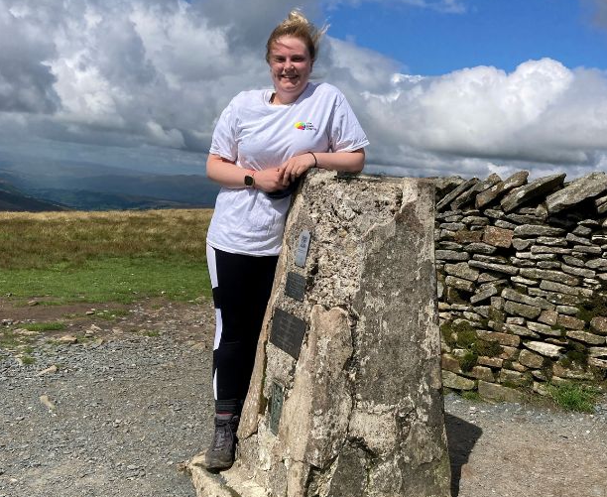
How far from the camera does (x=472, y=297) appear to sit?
8009 millimetres

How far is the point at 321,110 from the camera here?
147 inches

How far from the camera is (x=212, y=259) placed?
4.05 metres

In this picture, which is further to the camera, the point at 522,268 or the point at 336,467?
the point at 522,268

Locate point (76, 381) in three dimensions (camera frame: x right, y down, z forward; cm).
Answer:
(-311, 182, 748)

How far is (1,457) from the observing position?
5.21 metres

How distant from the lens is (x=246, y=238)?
392 centimetres

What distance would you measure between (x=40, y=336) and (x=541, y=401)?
8191 millimetres

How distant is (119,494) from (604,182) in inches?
260

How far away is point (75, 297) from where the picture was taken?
44.0 feet

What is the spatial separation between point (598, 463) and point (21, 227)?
27.5 meters

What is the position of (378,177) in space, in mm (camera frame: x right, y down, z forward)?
(526, -502, 3847)

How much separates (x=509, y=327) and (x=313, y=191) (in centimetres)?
498

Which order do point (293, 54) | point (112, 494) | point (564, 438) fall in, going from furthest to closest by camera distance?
point (564, 438), point (112, 494), point (293, 54)

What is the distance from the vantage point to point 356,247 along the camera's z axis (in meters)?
3.66

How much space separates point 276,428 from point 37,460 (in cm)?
270

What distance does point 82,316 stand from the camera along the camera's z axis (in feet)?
37.2

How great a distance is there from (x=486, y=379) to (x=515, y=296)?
123 centimetres

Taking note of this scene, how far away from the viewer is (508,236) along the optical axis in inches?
304

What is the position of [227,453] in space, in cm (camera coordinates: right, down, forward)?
(-61, 164, 436)

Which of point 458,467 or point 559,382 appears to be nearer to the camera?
point 458,467

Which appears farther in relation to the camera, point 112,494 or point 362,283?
point 112,494

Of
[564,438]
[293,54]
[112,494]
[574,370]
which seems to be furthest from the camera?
[574,370]
